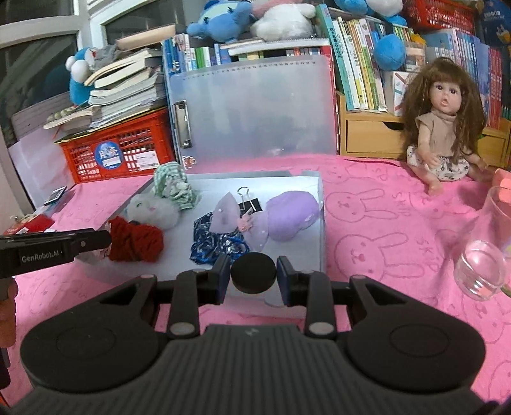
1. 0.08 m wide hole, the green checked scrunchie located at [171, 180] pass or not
yes
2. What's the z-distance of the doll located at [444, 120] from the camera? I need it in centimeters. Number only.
31.2
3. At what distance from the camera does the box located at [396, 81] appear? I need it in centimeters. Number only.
37.4
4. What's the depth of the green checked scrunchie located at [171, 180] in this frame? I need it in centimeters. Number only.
36.5
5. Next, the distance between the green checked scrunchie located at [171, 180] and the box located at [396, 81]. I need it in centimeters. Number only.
47.4
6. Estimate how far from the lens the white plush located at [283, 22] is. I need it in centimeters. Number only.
39.4
